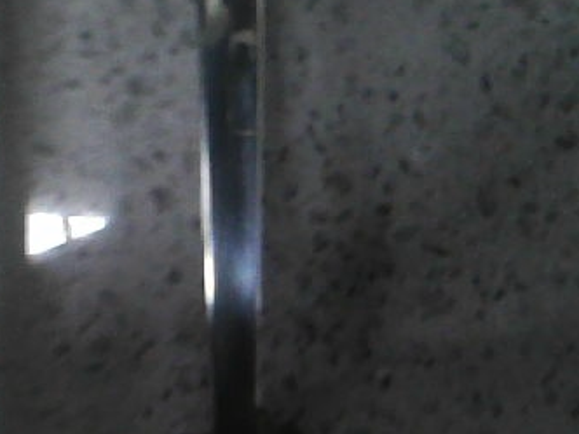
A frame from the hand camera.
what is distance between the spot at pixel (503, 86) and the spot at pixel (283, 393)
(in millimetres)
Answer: 53
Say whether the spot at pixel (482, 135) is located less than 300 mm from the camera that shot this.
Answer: Yes.
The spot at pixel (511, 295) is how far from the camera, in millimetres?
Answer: 128
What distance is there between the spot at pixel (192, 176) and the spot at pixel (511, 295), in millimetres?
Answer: 50
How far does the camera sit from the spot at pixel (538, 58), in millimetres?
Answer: 121
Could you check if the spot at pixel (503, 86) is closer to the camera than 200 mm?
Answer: Yes.
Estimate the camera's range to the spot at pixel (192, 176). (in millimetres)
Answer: 119
